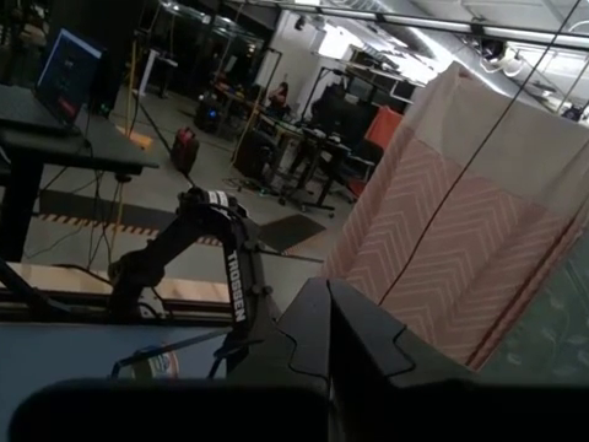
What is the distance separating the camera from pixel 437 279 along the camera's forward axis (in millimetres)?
1862

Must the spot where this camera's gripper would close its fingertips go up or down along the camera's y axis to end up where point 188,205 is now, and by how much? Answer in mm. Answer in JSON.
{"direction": "up", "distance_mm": 41}

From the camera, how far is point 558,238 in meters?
1.674

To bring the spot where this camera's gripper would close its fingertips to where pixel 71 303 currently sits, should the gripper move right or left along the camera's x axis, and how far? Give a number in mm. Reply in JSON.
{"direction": "left", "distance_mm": 440}

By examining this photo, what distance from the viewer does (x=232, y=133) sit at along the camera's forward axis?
18.635 ft

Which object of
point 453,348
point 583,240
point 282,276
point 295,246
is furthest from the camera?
point 295,246

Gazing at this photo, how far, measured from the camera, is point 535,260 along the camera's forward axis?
170.9 cm

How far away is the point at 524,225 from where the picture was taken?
5.593 ft

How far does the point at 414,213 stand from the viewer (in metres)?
1.884

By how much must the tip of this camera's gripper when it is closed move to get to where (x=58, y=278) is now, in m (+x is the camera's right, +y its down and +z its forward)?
(-0.503, 0.100, 0.714)

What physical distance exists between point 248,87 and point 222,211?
5431 mm

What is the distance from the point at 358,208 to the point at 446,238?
1.497 feet

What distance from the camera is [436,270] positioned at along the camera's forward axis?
6.104 ft

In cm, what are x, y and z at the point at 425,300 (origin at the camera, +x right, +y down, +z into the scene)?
(61.6, 37.4, 189.5)

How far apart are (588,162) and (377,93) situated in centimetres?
373.1

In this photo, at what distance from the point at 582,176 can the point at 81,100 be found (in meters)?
1.853

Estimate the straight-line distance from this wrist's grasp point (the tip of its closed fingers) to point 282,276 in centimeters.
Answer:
317.3

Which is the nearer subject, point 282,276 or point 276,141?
point 282,276

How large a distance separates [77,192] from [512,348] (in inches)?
117.02

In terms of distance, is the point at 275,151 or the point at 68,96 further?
the point at 275,151

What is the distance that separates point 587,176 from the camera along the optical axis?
1.616 metres

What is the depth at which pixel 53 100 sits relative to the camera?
4.118 ft

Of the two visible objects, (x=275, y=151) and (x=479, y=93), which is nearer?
(x=479, y=93)

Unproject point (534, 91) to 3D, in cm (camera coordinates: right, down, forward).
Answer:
(243.9, -131.8, 408.2)

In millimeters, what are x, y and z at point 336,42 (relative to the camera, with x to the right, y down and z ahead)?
(564, -2399, 5380)

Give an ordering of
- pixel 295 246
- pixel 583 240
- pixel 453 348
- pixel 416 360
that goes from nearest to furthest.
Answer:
pixel 416 360, pixel 583 240, pixel 453 348, pixel 295 246

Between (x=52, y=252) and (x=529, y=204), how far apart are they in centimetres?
244.4
